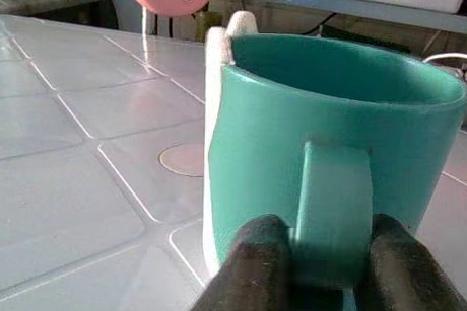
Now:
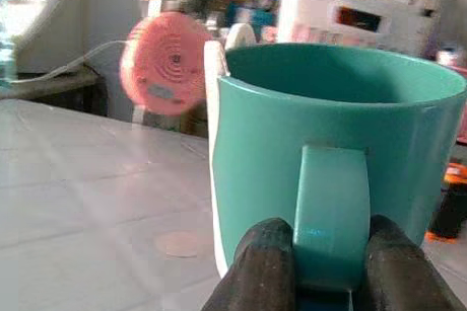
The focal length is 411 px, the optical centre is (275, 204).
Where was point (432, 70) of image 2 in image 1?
moved
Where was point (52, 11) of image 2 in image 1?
out of view
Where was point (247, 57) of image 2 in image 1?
moved
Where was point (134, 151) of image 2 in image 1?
[140, 61]
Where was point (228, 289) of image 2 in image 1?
on the gripper
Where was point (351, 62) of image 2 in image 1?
moved
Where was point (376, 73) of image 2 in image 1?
moved
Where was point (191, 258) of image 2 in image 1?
hidden
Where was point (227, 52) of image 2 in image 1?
moved
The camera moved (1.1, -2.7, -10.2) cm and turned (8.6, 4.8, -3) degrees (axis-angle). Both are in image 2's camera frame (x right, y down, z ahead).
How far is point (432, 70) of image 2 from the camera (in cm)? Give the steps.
Same point in image 1: it moved, so can't triangulate
Estimated depth: about 15.2 cm
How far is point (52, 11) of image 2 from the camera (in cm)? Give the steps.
Same point in image 1: out of view, so can't triangulate
Estimated depth: about 78.7 cm
